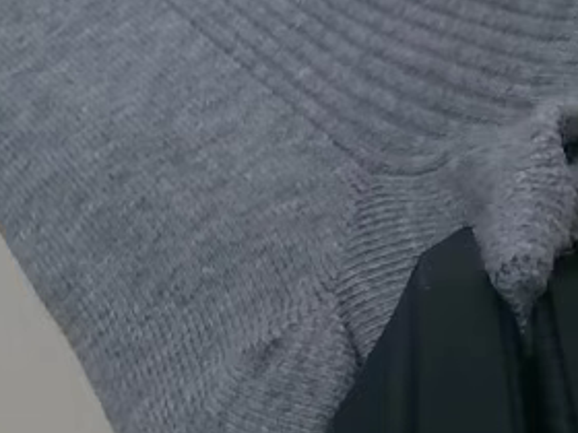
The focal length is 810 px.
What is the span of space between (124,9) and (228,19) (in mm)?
19

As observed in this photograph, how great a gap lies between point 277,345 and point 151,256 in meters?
0.02

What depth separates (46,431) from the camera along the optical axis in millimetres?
112

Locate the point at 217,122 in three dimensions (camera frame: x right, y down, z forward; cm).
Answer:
(-1.0, -1.4, 12.0)

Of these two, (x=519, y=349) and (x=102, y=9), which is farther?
(x=102, y=9)

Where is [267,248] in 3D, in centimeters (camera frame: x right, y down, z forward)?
(-0.3, 0.4, 10.7)

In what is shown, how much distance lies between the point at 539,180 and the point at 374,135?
32 millimetres

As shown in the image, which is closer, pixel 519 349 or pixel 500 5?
pixel 519 349

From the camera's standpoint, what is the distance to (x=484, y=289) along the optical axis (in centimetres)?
7.3

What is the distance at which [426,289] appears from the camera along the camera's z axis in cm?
7.5

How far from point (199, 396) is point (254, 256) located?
0.73 inches

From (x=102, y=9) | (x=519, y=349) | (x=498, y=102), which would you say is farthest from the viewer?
(x=102, y=9)

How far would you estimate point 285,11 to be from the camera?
0.412 ft

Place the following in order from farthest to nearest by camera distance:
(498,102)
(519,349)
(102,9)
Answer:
(102,9)
(498,102)
(519,349)

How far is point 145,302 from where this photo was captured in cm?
11.1

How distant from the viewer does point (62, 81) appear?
0.13 metres

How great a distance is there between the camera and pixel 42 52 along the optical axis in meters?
0.14

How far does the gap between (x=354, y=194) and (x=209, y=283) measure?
0.02 m

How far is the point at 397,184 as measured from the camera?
0.10 metres

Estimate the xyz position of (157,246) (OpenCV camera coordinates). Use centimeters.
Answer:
(-1.7, 0.4, 11.4)

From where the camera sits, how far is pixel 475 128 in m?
0.10
